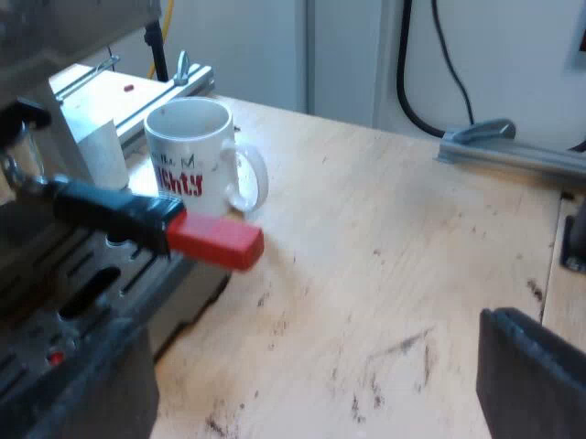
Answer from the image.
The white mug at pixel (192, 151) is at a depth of 19.5 inches.
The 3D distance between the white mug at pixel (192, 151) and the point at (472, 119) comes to 42.1 inches.
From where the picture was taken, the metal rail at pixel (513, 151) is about 23.8 inches away.
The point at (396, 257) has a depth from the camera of 20.1 inches.
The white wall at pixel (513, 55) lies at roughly 49.6 inches from the camera.
